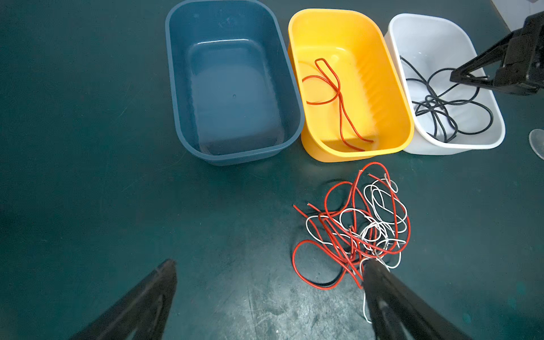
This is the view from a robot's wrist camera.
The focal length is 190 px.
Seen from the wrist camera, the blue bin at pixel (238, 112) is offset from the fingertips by 50 millimetres left.
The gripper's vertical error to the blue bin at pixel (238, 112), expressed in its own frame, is 19 millimetres up.
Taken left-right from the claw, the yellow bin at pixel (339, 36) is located 130 millimetres right.
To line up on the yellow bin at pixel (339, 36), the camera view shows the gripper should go up.
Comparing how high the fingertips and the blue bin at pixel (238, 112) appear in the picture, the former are lower.
